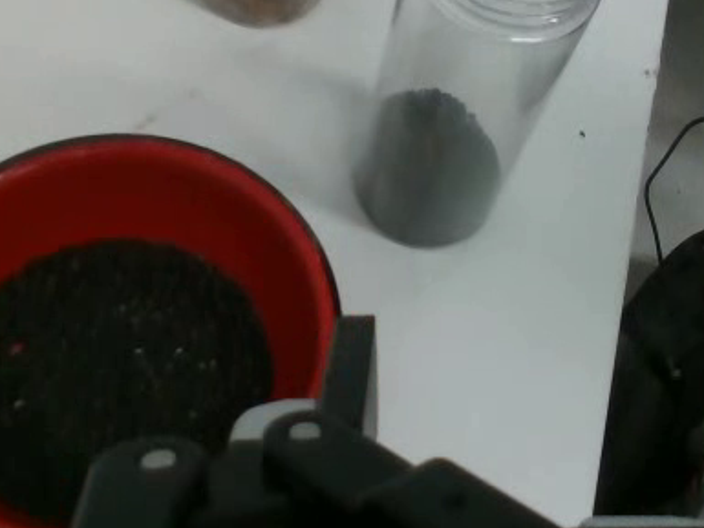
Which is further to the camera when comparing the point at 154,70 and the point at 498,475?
the point at 154,70

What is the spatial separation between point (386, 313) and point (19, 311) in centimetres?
14.4

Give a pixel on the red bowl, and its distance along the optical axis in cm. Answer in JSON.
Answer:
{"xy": [90, 333], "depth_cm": 42.0}

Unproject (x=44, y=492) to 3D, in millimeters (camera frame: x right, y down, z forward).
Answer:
(-105, 78, 397)

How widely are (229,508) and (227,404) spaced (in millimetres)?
293

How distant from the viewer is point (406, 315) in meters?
0.468

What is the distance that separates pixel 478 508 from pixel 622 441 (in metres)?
0.808

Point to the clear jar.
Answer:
[487, 39]

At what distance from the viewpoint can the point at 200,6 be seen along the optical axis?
51.8 cm

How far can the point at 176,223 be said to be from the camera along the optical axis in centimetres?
44.0

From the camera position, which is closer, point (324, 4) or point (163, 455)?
point (163, 455)

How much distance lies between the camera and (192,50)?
1.668 ft

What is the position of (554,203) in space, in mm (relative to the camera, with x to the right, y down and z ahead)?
(92, -27, 496)

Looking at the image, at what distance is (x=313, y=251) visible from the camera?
41.0 centimetres

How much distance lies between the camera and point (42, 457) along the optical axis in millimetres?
400

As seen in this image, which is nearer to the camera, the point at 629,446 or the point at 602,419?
the point at 602,419

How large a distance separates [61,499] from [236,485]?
0.281 metres

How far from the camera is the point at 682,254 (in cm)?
95.5

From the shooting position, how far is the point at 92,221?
0.439 metres
